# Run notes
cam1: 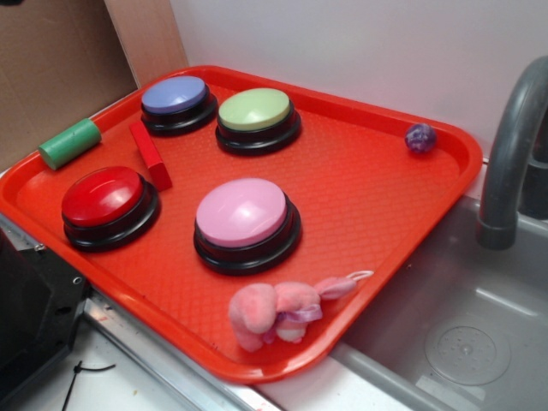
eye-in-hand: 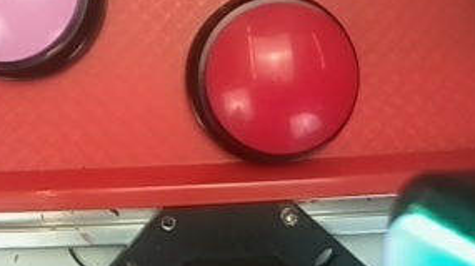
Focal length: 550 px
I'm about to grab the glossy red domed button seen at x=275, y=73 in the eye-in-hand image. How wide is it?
Around 82mm.

